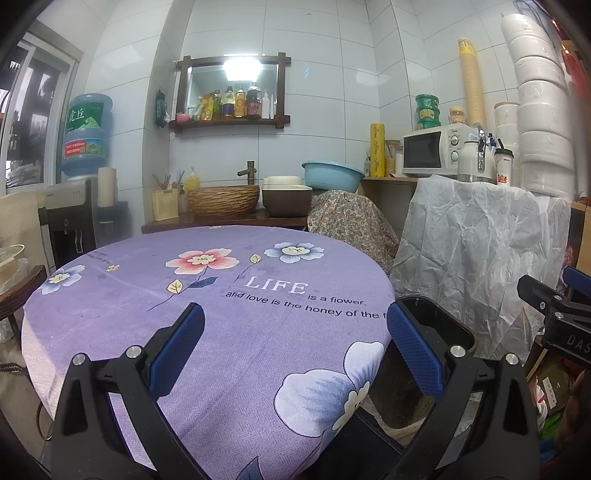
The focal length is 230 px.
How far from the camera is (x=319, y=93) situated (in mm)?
1321

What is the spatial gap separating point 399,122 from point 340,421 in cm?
156.5

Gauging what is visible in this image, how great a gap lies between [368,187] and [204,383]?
158.1 cm

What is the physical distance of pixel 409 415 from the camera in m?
0.40

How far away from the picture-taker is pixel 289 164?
1.41 m

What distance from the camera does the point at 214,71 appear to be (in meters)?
1.13

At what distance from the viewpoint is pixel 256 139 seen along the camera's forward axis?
1.32 m

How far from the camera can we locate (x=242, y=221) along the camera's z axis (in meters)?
0.97

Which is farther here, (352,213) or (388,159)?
(388,159)

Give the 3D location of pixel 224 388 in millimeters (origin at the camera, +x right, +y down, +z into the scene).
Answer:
(-61, 127, 156)

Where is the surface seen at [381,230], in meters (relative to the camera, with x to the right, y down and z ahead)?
(0.453, -0.048, 1.150)

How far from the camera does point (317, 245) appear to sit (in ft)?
1.93

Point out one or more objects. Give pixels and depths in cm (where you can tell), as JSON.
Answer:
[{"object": "woven basket", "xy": [223, 201], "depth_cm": 97.4}, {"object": "water dispenser", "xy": [70, 221]}, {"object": "purple flowered tablecloth", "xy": [221, 295], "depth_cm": 32.0}]

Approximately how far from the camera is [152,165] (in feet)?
3.21

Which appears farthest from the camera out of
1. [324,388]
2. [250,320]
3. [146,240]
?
[146,240]

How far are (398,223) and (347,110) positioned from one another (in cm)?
86.3

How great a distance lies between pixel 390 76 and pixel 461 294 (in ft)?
4.83

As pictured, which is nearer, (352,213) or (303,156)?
(352,213)
